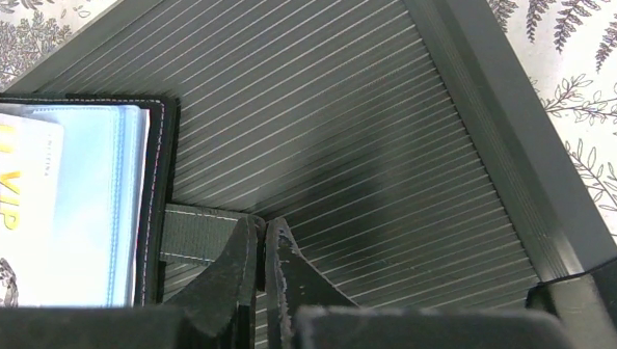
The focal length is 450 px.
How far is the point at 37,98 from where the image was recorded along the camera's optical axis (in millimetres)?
190

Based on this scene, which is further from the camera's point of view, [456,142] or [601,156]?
[601,156]

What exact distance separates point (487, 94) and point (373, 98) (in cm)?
3.3

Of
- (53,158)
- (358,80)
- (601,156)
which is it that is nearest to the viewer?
(358,80)

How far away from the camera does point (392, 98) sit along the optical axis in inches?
5.60

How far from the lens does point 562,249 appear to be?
12.5 centimetres

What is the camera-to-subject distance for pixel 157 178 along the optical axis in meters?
0.16

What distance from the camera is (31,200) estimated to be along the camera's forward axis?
0.17 metres

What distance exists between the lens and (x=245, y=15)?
0.520ft

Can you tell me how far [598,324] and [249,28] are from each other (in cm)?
13.6

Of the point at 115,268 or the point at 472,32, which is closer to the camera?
the point at 472,32

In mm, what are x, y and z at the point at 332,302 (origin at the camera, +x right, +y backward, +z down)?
(4, -81, 23)

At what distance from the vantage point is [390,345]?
3.3cm

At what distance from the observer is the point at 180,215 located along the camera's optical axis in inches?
6.50

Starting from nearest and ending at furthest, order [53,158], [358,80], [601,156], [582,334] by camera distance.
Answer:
[582,334] → [358,80] → [53,158] → [601,156]

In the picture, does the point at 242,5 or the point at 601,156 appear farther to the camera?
the point at 601,156

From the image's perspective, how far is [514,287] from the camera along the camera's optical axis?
0.13 meters

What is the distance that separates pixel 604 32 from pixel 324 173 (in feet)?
0.52

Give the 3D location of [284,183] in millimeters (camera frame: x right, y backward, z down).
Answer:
(-9, -154, 3)

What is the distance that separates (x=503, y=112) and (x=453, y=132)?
1.4cm

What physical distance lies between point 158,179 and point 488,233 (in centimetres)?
11.2

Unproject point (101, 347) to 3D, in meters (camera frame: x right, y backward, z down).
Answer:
(-0.015, -0.031, 0.012)

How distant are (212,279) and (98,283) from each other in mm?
97
